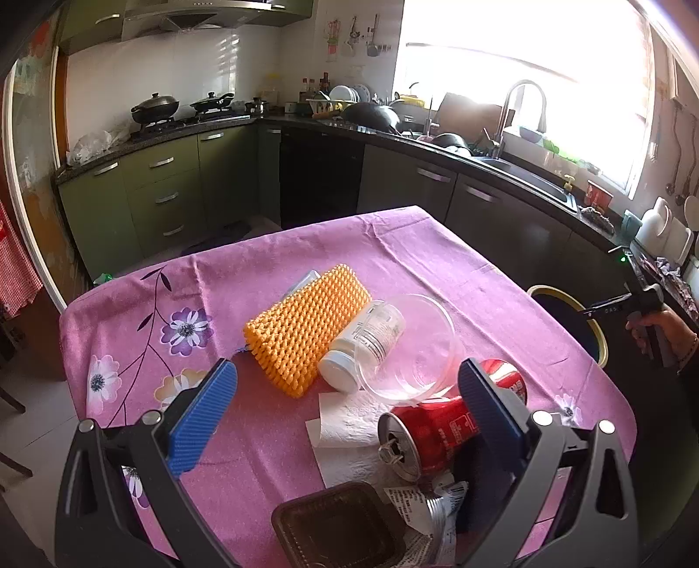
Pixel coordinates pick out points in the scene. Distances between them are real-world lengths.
* **distance between the point at [316, 474] and the point at [440, 74]:** 166.8 cm
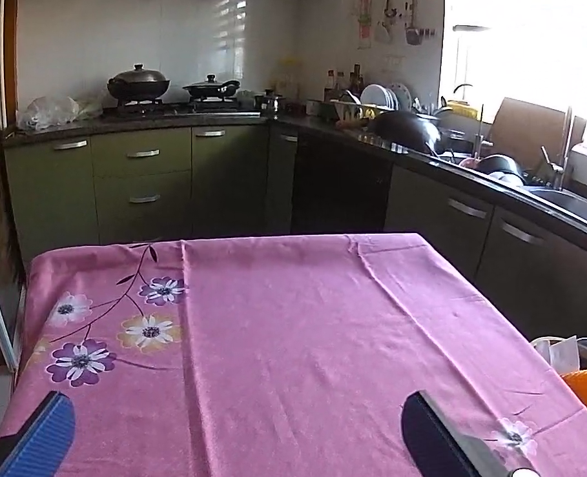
* **distance between the point at [322, 117] and the point at [13, 48]:** 170.4 cm
